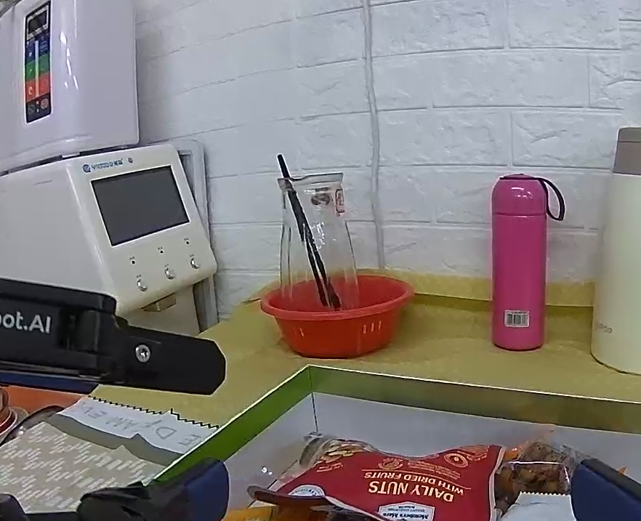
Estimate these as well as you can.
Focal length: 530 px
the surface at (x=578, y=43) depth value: 0.561 m
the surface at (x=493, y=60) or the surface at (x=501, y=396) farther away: the surface at (x=493, y=60)
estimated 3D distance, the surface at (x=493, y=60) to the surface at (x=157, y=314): 0.585 m
